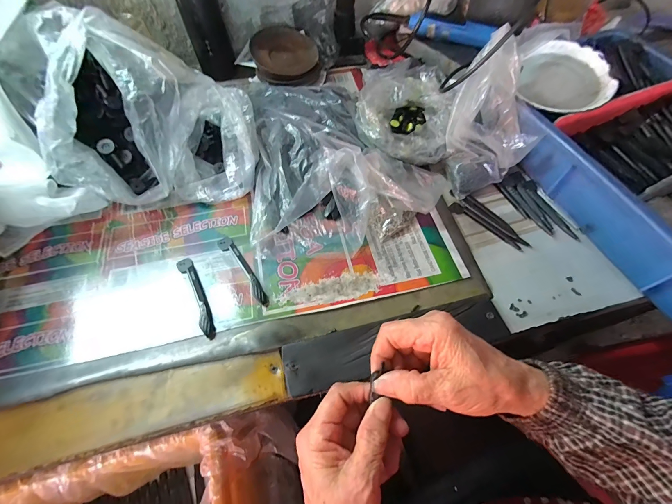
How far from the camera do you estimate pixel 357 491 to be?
198 millimetres

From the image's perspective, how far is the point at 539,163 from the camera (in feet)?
1.317

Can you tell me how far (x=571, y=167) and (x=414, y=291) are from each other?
0.791 feet

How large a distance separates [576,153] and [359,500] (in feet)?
1.340

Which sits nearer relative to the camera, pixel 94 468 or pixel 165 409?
pixel 165 409

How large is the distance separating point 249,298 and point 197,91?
0.820 feet

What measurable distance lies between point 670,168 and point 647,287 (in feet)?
0.640

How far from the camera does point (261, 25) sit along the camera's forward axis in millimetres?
572

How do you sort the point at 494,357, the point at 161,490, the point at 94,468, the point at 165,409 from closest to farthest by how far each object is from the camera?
the point at 494,357 < the point at 165,409 < the point at 94,468 < the point at 161,490

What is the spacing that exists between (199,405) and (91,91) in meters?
0.415

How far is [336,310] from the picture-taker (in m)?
0.327

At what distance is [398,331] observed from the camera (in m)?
0.231

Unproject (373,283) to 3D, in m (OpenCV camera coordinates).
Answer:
(0.043, 0.036, 0.342)

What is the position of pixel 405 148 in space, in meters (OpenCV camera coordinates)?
(0.092, -0.138, 0.398)

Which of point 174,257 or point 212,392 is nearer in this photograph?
point 212,392

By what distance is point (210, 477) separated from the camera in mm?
365

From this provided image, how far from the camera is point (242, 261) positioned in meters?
0.354

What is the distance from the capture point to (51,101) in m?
0.304

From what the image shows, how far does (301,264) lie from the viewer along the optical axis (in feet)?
1.173

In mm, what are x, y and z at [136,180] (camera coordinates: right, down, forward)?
(-273, -97, 412)

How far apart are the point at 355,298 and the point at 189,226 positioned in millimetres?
234

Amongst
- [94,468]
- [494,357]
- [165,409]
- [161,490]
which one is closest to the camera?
[494,357]
